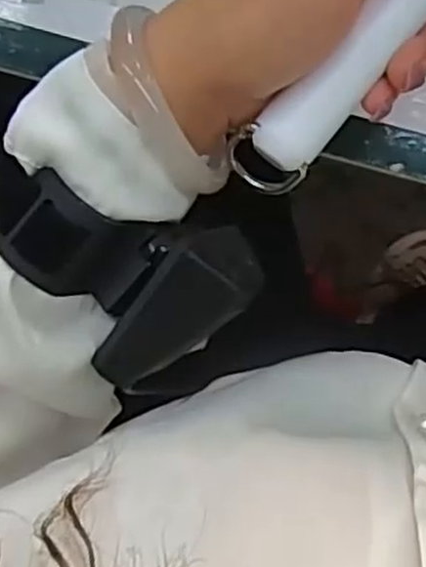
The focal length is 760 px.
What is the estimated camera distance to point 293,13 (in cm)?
22.3

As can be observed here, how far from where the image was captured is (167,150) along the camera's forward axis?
0.815 ft

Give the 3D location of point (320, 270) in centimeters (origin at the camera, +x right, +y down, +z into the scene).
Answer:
(16.1, -2.0, 113.2)

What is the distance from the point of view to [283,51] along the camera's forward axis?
0.763ft

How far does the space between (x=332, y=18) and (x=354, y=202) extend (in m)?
0.890

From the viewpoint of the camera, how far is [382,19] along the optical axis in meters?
0.246

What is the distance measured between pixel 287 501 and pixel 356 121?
0.193 metres

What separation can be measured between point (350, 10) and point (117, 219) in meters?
0.104

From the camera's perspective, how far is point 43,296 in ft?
0.899

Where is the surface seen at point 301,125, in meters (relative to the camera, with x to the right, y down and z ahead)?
(0.031, -0.055, 0.258)

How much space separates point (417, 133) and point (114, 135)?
166mm

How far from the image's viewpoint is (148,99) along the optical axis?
238 mm

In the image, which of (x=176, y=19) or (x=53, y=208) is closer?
(x=176, y=19)

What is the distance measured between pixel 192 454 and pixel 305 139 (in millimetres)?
109

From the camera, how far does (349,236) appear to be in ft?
3.660

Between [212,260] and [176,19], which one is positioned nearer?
[176,19]

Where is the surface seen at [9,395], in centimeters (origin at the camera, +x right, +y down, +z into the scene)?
(-7.1, 3.8, 28.9)

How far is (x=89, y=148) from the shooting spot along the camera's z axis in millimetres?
250

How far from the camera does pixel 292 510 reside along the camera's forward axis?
21.6 cm

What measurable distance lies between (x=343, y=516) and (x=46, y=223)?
5.12 inches
